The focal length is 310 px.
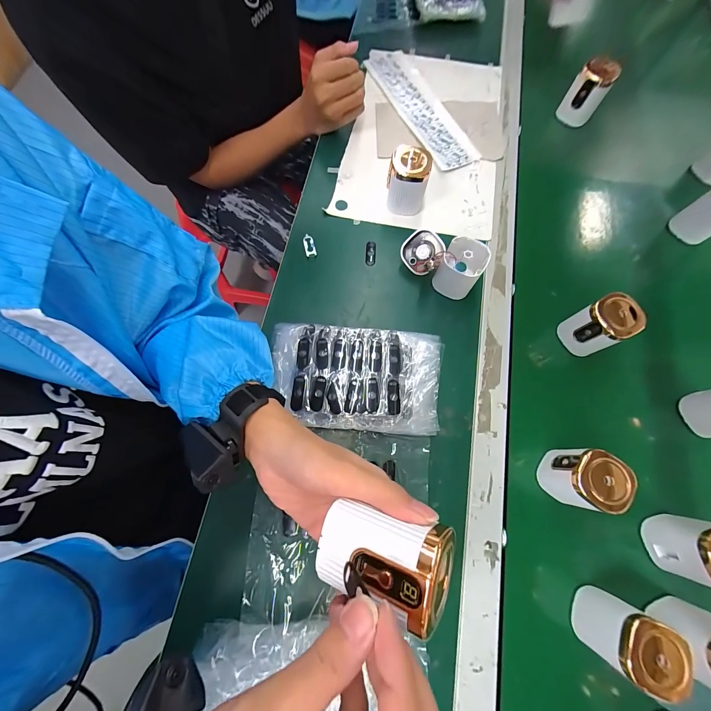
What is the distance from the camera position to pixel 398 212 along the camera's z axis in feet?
1.594

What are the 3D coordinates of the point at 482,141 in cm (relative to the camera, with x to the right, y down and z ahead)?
(21.8, -36.8, 52.8)

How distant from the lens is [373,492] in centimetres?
19.6

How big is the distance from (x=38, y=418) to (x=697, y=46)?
4.619 feet

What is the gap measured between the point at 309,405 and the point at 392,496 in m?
0.187

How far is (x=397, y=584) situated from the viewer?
6.58 inches

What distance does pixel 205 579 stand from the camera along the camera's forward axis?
1.106ft

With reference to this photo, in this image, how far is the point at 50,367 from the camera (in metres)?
0.216

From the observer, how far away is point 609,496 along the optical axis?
11.74 inches

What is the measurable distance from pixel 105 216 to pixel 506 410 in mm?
456

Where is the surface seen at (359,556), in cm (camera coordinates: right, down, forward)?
(0.2, 11.6, 17.8)

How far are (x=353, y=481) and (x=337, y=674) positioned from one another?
8.7 cm

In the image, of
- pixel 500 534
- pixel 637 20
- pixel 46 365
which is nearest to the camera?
pixel 46 365

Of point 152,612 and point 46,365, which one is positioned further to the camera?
point 152,612

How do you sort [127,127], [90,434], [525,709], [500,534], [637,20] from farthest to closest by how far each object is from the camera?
[637,20], [127,127], [525,709], [500,534], [90,434]

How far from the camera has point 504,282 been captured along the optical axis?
451mm

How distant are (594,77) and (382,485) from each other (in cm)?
69.8

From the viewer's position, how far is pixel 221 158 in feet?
1.988

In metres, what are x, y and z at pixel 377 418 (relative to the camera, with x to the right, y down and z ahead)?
(0.026, 0.074, 0.357)

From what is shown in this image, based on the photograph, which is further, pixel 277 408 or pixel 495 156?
pixel 495 156

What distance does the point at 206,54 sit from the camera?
54.0 cm

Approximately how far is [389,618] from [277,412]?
0.536ft
